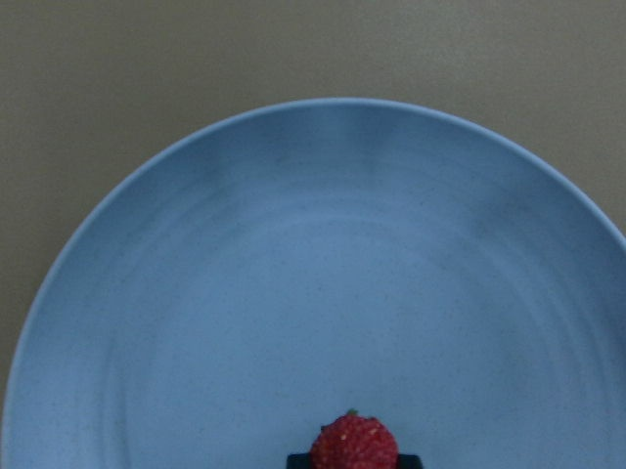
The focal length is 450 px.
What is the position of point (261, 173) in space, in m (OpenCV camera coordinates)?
(-0.020, -0.023, 0.177)

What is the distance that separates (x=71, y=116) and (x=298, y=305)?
0.129 meters

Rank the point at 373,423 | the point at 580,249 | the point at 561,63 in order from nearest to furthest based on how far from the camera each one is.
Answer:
the point at 373,423 < the point at 580,249 < the point at 561,63

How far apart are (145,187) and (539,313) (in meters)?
0.157

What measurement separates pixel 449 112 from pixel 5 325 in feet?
0.679

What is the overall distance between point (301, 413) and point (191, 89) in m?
0.143

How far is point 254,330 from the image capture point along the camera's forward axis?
18.0cm

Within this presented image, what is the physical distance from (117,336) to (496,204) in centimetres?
15.5

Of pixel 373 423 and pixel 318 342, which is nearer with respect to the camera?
pixel 373 423

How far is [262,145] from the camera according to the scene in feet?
0.565

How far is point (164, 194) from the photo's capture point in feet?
0.560

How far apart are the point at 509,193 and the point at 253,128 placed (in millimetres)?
100

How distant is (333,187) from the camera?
18.2 cm

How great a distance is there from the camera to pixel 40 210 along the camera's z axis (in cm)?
19.3

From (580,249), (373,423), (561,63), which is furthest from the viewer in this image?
(561,63)

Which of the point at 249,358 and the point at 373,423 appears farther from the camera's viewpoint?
the point at 249,358

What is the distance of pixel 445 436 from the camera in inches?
6.79

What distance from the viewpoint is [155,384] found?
0.176 meters

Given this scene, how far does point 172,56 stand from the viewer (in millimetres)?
198

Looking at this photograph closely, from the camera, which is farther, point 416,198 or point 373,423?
point 416,198

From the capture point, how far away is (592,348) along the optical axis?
167 mm

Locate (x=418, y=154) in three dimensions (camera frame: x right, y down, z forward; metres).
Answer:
(0.041, -0.030, 0.175)

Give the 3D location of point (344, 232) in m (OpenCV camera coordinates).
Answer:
(0.013, 0.000, 0.183)
